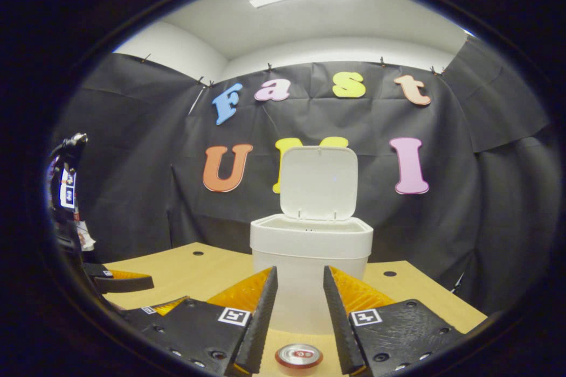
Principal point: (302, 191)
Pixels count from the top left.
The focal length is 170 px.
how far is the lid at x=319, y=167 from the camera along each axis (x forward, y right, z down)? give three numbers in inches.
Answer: (16.2, 1.5, -2.9)
